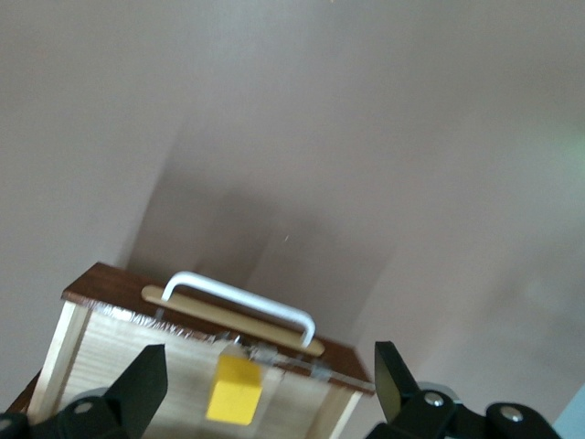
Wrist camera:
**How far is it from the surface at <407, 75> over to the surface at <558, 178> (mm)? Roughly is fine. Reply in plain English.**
The actual distance between the surface at <407, 75> and the surface at <558, 178> is close to 291 millimeters.

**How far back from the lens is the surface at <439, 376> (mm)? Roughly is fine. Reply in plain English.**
Seen from the camera, the surface at <439, 376> lies at a depth of 619 millimeters.

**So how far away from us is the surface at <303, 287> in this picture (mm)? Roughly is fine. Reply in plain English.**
The distance from the camera to the surface at <303, 287> is 538 millimeters.

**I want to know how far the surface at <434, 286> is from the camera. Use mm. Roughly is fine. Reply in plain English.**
The distance between the lens and the surface at <434, 286> is 565 millimeters.

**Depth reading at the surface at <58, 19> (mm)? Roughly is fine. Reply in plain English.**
The camera is separated from the surface at <58, 19> by 403 millimeters.

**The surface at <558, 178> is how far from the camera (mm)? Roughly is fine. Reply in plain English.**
The distance between the lens and the surface at <558, 178> is 533 millimeters.

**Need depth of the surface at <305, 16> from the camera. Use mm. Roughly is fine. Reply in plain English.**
Measured from the camera, the surface at <305, 16> is 431 millimeters away.

